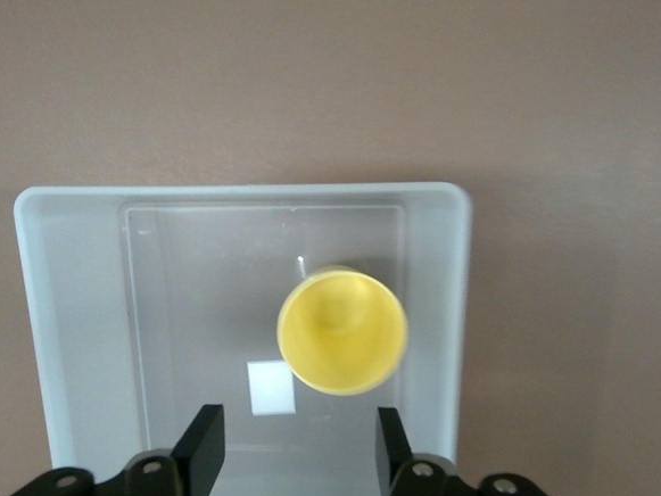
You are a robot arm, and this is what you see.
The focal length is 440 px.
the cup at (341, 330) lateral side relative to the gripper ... right
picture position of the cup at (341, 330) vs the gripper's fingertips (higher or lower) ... higher
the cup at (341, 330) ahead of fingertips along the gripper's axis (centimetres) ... 18.5
